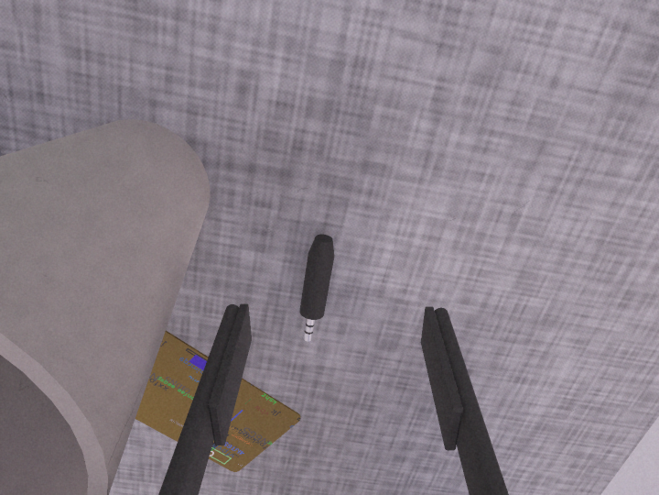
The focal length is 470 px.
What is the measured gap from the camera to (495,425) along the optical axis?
0.224 m

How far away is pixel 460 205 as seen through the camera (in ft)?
0.562

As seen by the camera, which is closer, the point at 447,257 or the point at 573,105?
the point at 573,105

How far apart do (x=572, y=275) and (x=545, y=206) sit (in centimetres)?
3.4

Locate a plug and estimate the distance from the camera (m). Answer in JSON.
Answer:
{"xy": [317, 281], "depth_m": 0.175}

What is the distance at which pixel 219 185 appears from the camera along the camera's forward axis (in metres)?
0.168

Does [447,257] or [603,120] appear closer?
[603,120]

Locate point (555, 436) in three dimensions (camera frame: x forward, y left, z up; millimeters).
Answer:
(228, -110, -92)

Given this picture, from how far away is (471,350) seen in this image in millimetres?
203

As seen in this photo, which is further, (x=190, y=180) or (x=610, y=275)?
(x=610, y=275)

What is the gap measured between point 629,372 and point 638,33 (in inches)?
5.63

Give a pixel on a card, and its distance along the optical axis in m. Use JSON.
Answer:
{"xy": [177, 395], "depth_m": 0.215}

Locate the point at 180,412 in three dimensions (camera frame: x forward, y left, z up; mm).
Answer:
(220, 70, -77)

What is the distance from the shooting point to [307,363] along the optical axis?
0.207 m

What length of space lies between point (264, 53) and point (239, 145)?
3.1 cm

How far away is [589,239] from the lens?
0.178 m

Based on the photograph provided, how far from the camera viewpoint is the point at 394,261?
0.182 metres

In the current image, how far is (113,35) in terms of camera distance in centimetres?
14.5

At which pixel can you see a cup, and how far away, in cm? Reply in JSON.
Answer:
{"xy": [88, 295], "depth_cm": 7.6}

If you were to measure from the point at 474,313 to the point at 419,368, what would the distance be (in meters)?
0.036
